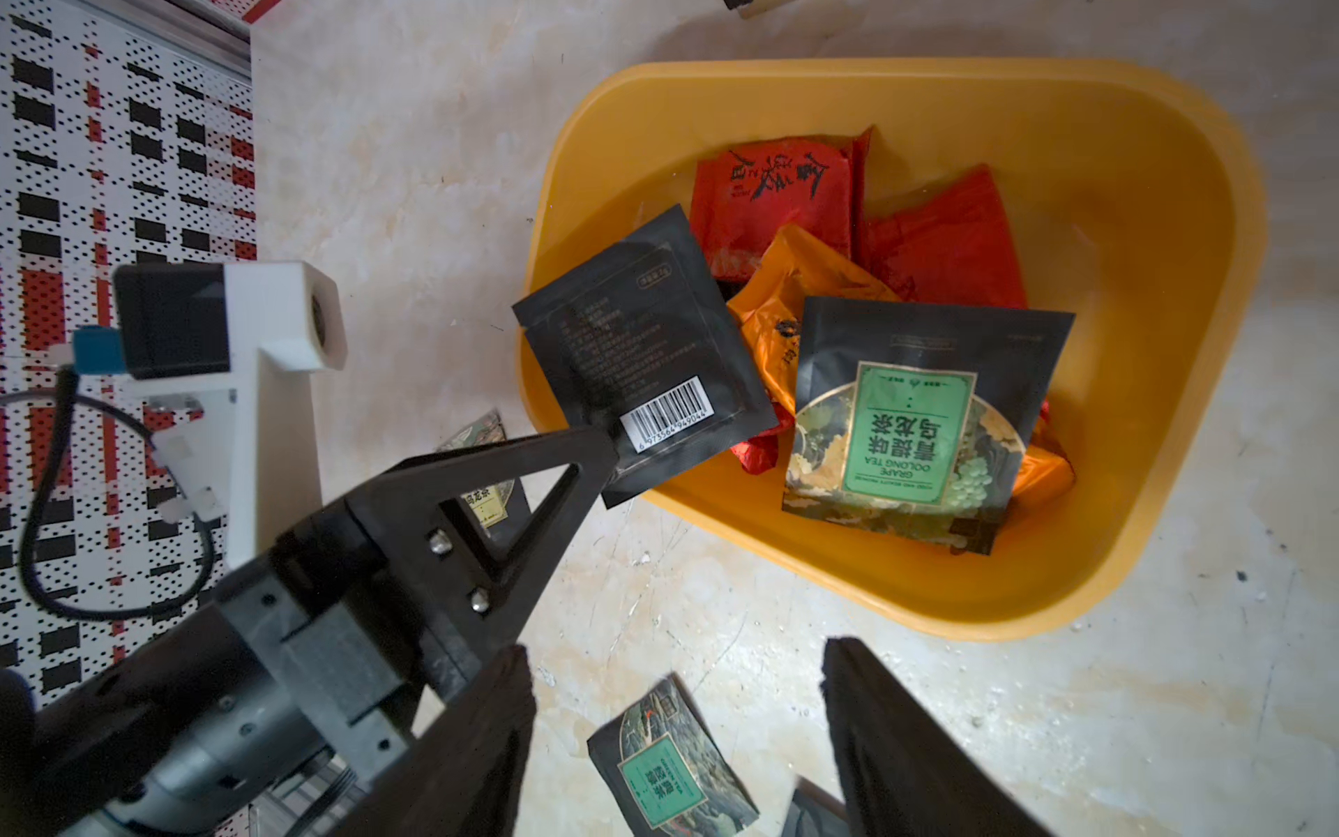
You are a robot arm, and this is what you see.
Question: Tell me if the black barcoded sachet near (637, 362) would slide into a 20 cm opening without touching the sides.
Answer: yes

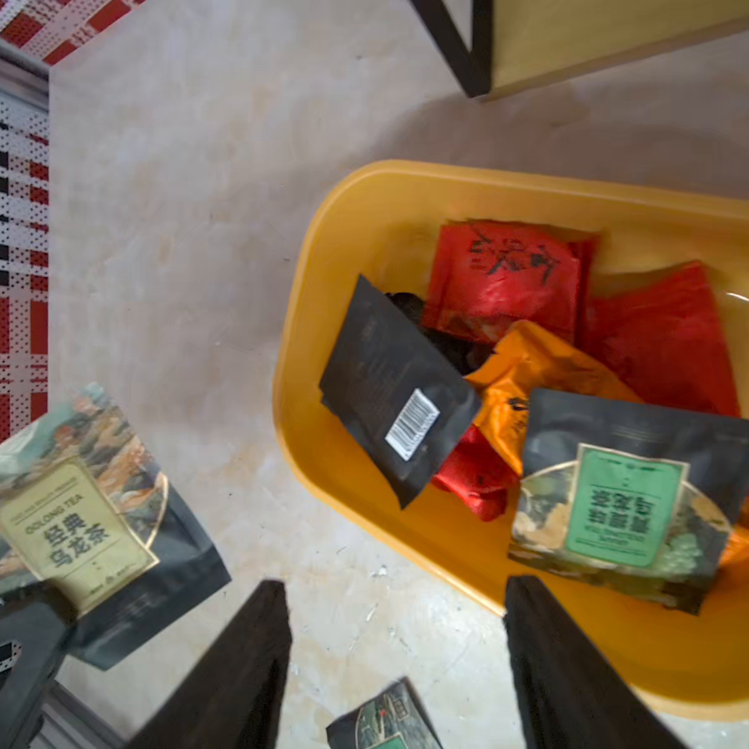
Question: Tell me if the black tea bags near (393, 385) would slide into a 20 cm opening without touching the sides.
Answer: yes

